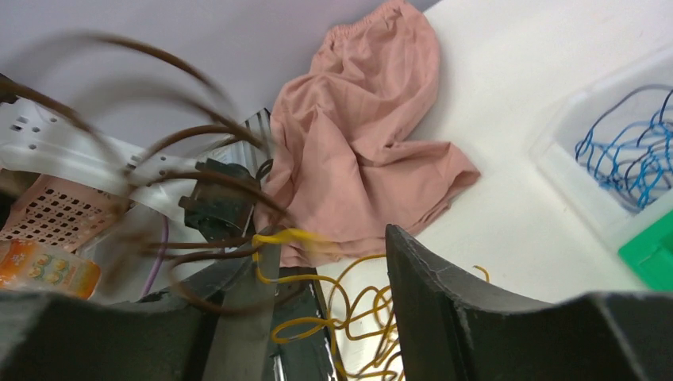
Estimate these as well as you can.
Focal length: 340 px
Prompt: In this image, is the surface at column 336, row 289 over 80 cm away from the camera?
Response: no

